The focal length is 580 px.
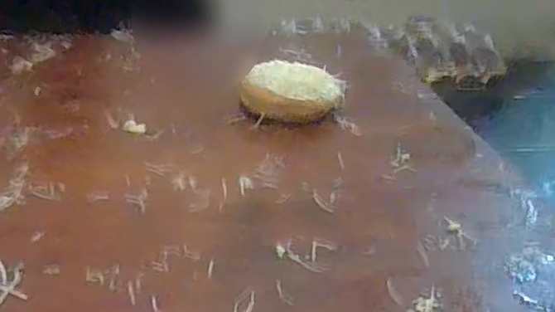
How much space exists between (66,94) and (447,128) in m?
0.383

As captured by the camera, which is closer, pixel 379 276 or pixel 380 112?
pixel 379 276

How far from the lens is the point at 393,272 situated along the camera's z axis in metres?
0.371

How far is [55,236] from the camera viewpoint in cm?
38.6

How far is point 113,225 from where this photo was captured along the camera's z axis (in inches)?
15.70

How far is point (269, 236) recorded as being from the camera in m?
0.397

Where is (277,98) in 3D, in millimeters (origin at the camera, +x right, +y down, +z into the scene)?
(0, -53, 539)

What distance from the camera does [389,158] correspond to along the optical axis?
505 millimetres

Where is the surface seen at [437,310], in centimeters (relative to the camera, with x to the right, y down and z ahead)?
(9.4, 9.1, 34.2)

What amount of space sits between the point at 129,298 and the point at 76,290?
1.26 inches

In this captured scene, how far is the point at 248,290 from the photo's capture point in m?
0.348

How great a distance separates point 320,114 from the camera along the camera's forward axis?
0.549 metres

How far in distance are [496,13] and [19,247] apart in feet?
8.536

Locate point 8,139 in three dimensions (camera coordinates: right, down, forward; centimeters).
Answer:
(-22.6, -1.4, 48.9)

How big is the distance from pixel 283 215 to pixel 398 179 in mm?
111

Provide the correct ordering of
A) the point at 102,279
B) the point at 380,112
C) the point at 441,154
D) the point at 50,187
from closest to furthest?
the point at 102,279 < the point at 50,187 < the point at 441,154 < the point at 380,112

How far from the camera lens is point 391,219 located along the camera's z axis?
42.3cm

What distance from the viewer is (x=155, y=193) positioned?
1.425 ft

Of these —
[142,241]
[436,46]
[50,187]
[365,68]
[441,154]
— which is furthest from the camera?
[436,46]

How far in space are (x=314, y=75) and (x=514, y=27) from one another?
2354 mm

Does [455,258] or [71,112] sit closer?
[455,258]

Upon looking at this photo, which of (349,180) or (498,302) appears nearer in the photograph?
(498,302)

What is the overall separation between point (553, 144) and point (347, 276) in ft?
7.359
